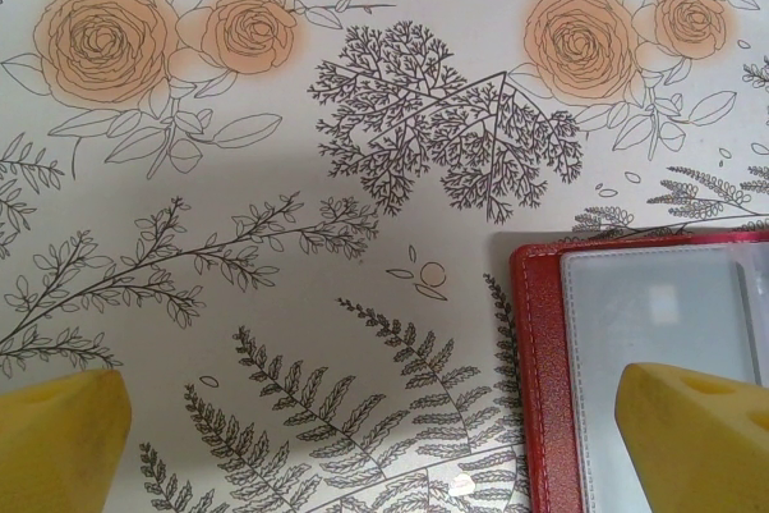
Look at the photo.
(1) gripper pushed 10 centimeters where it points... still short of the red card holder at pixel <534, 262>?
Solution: no
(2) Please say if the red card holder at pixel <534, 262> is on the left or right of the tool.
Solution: right
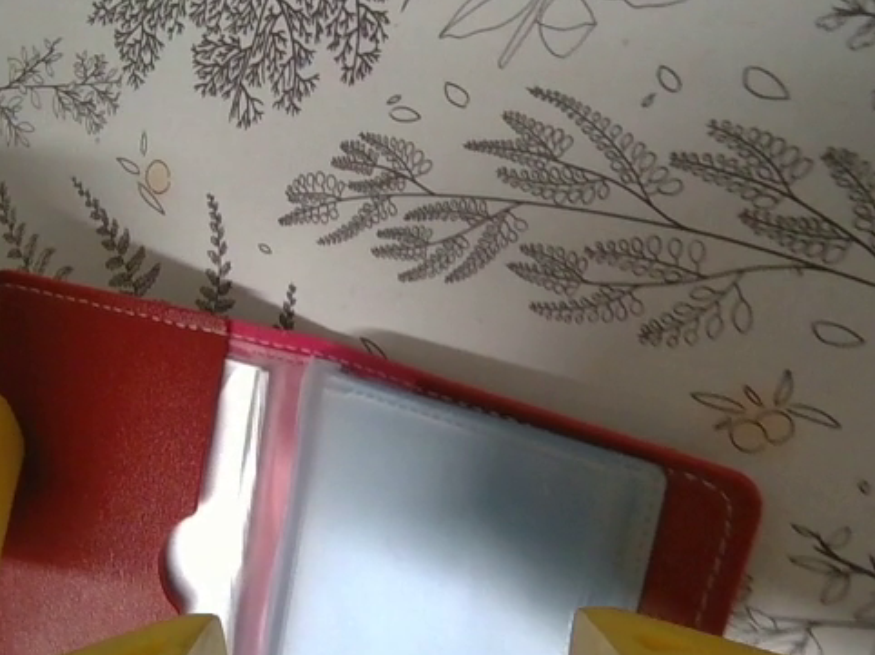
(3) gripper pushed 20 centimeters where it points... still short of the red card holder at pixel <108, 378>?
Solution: no
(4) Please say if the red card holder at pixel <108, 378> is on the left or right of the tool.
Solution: left
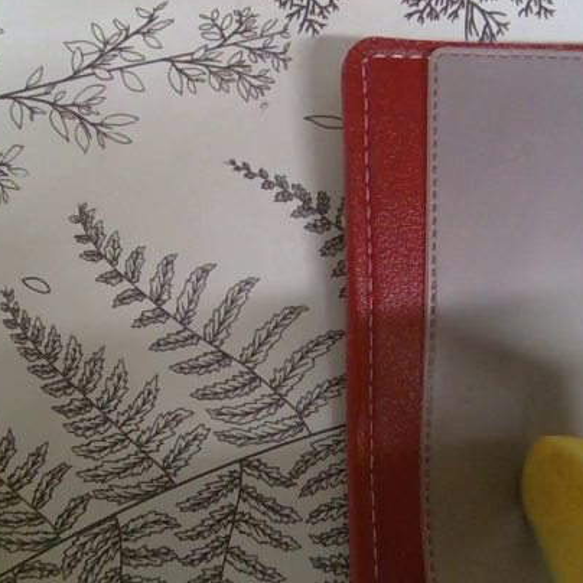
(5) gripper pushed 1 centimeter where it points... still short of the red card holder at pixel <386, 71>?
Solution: yes
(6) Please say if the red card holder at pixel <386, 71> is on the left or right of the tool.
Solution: right
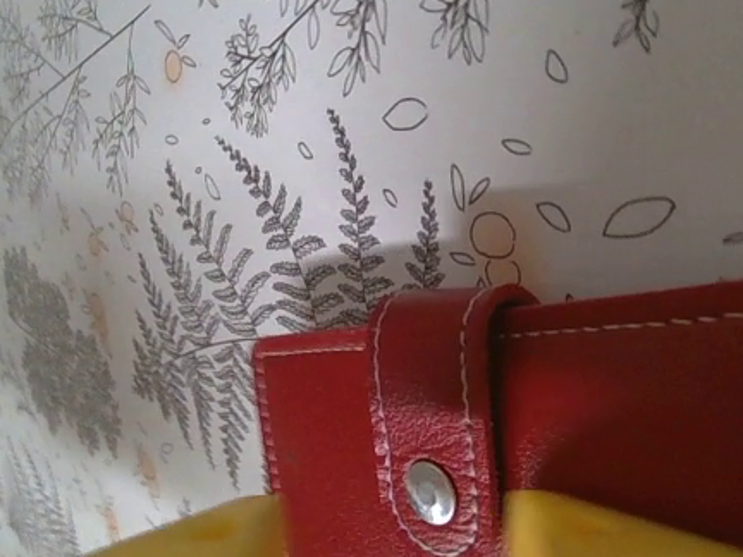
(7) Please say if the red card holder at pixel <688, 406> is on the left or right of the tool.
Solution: right
